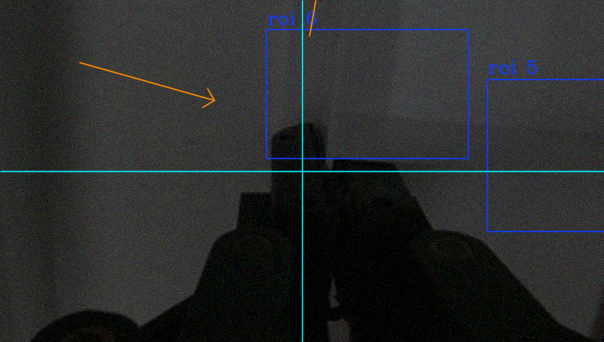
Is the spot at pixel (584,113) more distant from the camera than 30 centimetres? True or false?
False.

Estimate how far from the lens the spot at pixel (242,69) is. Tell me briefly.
Roughly 12.9 centimetres.

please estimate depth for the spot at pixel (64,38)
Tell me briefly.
About 12.4 centimetres from the camera.

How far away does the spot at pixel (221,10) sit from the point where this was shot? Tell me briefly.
Somewhere near 12.4 centimetres.

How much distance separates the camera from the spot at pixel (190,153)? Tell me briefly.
It's about 13.6 centimetres away.

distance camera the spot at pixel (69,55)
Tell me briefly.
Depth: 12.5 centimetres.

